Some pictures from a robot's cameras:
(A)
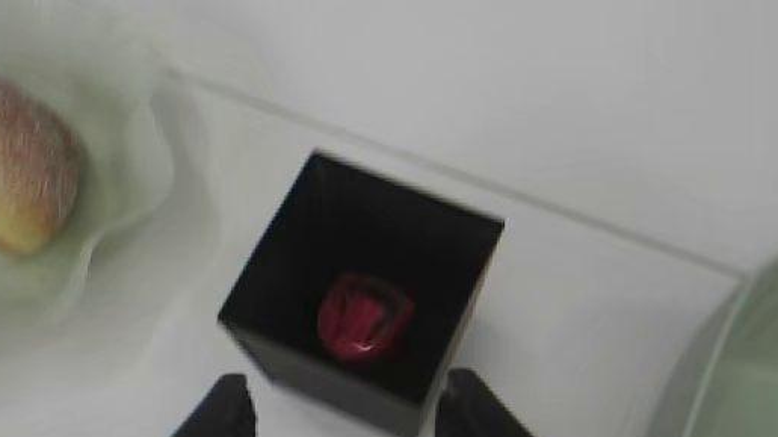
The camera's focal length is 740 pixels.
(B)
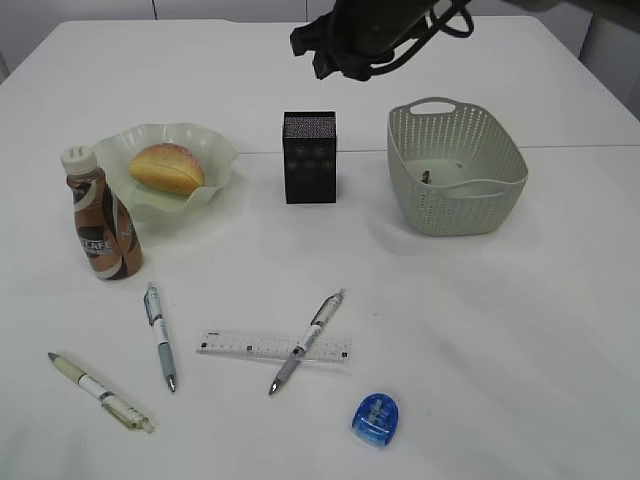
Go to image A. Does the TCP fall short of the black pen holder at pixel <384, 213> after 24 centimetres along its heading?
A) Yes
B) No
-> B) No
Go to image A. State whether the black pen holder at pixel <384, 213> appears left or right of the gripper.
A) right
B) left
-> A) right
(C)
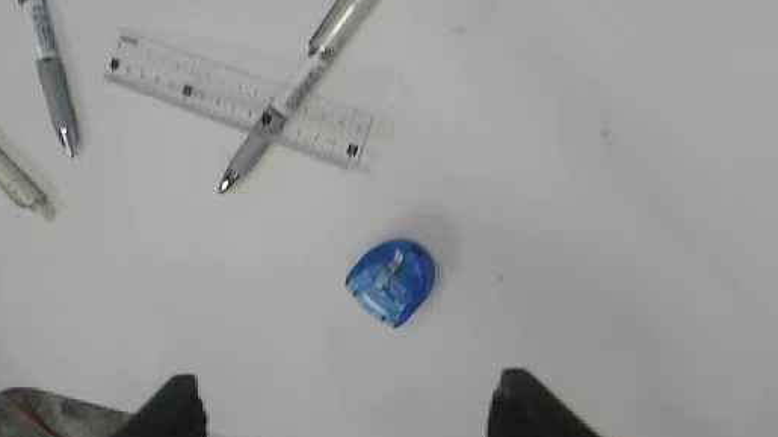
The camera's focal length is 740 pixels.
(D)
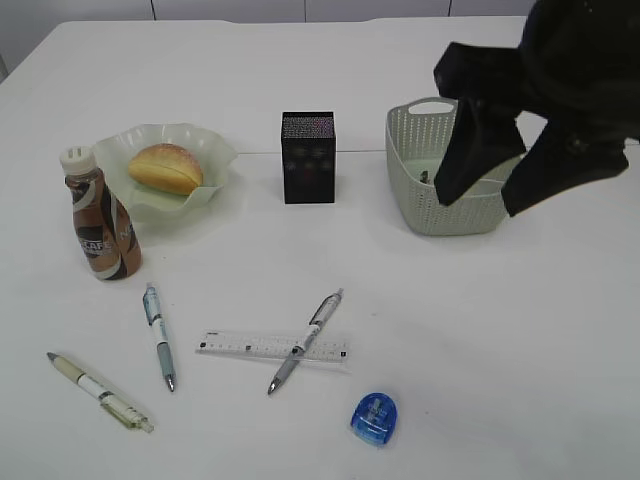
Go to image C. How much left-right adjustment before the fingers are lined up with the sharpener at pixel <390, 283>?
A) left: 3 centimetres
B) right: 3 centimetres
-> B) right: 3 centimetres
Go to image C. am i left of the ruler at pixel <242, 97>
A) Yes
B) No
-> B) No
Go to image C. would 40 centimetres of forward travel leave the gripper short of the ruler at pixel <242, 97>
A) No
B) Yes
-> A) No
